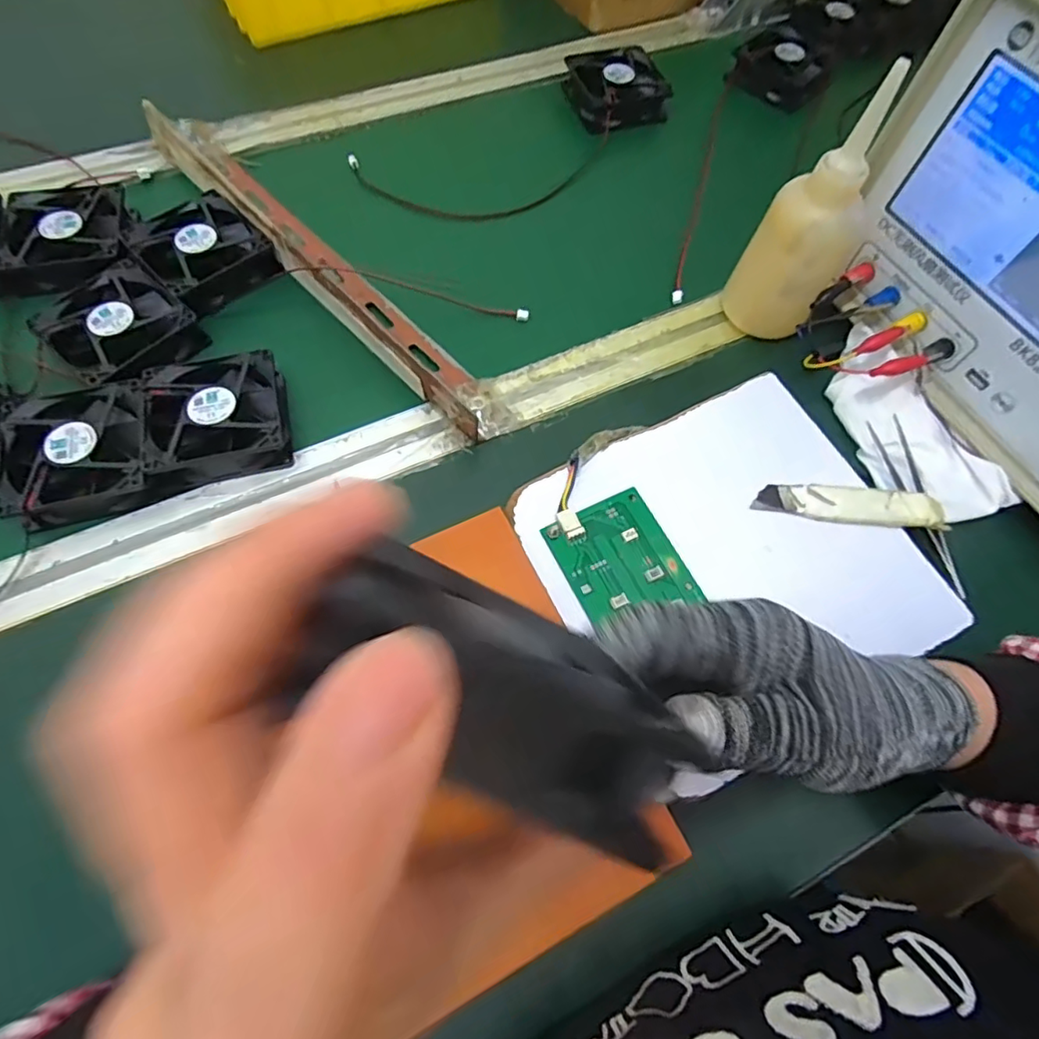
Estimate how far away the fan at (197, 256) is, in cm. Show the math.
Edges: (156, 276), (250, 221)
True size across the line of sight ~ 7.9 cm
Size in the image = sqrt((250 - 156)**2 + (276 - 221)**2) = 109 px
Focal length ~ 580 px
Depth = focal length * true size / size in the image = 580 * 7.9 / 109 = 42.0 cm
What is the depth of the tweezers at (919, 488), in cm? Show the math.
Edges: (892, 420), (967, 596)
True size across the line of sight ~ 11.9 cm
Size in the image = sqrt((967 - 892)**2 + (596 - 420)**2) = 191 px
Depth = focal length * true size / size in the image = 580 * 11.9 / 191 = 36.1 cm
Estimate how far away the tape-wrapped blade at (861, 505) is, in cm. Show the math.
Edges: (754, 498), (943, 513)
True size across the line of sight ~ 11.6 cm
Size in the image = sqrt((943 - 754)**2 + (513 - 498)**2) = 190 px
Depth = focal length * true size / size in the image = 580 * 11.6 / 190 = 35.4 cm
